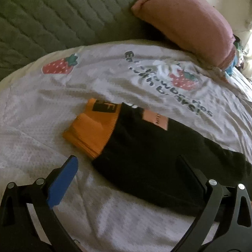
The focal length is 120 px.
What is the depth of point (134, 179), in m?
0.121
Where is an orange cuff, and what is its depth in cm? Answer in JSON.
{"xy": [93, 130], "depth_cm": 13.7}
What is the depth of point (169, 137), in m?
0.164
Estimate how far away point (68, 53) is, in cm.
25.7
